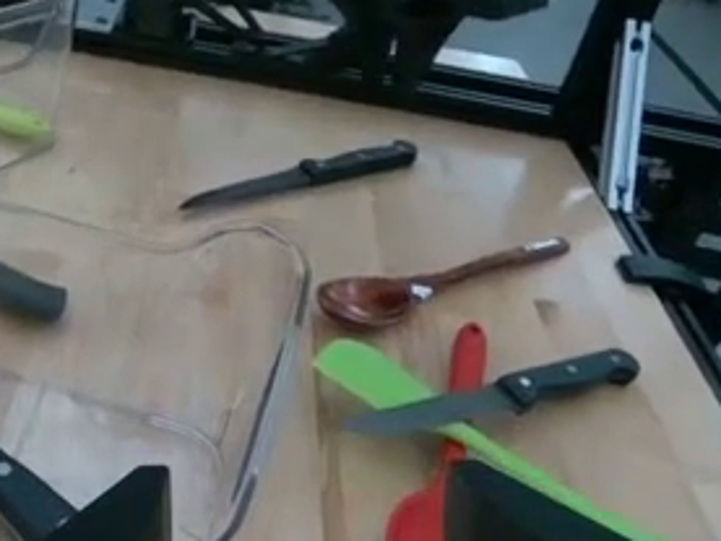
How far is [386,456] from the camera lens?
0.38 m

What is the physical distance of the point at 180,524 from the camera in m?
0.31

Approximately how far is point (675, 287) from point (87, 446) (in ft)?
1.29

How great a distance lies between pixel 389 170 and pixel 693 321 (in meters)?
0.22

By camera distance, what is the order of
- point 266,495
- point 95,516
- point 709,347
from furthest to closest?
point 709,347 → point 266,495 → point 95,516

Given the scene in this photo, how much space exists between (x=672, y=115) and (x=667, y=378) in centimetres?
36.3

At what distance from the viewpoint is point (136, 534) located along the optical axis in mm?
80

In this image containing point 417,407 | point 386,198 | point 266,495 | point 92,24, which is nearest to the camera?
point 266,495

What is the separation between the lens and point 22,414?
0.34 m

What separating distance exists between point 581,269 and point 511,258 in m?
0.05

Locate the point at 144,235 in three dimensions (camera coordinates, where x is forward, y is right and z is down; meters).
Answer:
(0.470, -0.123, -0.020)

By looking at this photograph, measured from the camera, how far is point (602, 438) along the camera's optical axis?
0.43 meters

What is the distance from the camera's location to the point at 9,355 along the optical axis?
14.32 inches

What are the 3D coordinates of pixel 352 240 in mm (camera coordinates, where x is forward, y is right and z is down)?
(524, -7, -17)

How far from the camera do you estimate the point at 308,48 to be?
689 millimetres

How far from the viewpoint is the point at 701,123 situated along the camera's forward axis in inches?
30.81

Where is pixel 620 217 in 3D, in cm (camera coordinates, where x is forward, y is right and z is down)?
(64.2, 18.1, -3.6)

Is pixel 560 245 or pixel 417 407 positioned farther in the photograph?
pixel 560 245

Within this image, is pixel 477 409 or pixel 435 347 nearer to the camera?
pixel 477 409

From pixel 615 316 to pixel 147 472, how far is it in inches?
18.20

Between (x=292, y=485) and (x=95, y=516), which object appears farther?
(x=292, y=485)

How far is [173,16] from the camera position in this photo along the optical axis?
66.2 cm

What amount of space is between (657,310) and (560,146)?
0.21 m
